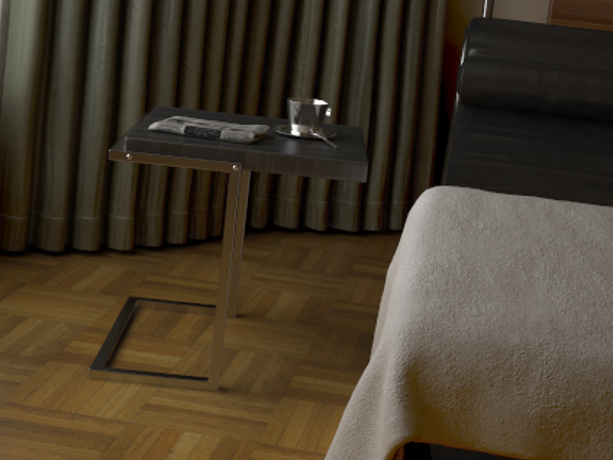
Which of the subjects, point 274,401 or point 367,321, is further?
point 367,321

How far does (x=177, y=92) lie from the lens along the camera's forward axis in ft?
12.5

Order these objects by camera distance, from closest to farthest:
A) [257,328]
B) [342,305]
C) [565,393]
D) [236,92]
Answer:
[565,393], [257,328], [342,305], [236,92]

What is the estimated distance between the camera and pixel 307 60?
4093 mm

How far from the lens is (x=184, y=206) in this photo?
3867 millimetres

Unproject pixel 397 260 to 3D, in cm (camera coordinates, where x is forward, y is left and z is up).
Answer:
(240, -17, -5)

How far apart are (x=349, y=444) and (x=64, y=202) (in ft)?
5.51

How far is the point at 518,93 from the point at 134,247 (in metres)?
1.26

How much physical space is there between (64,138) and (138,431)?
4.25ft

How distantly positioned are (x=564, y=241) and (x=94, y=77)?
1.70 meters

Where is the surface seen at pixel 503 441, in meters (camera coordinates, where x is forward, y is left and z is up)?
(2.12, -0.32, -0.34)

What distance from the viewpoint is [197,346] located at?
3070mm

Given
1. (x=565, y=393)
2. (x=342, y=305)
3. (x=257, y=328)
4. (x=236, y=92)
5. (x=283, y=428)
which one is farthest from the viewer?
(x=236, y=92)

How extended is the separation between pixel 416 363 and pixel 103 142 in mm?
1751

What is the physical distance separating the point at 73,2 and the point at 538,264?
176 centimetres

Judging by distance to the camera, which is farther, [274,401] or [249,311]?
[249,311]

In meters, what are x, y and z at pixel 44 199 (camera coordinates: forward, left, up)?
(3.65, 0.74, 0.09)

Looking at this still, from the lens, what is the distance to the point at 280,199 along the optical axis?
13.8 feet

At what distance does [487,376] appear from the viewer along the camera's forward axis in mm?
2125

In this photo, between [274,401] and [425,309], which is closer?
[425,309]

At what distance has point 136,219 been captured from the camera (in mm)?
3813

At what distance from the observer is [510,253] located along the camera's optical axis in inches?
91.6

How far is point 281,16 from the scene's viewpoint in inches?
158
